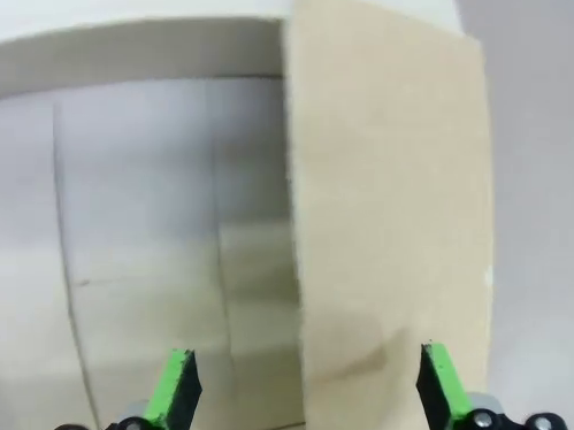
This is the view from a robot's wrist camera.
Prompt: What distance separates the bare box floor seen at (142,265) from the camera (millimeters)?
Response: Maybe 248 mm.

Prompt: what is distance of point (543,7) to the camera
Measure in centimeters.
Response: 33.3 cm or so.

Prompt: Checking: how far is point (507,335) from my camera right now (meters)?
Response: Close to 0.340 m.

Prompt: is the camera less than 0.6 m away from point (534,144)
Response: Yep.

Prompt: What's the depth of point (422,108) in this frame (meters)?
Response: Somewhere near 0.157 m.

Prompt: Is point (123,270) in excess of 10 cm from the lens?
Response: Yep.

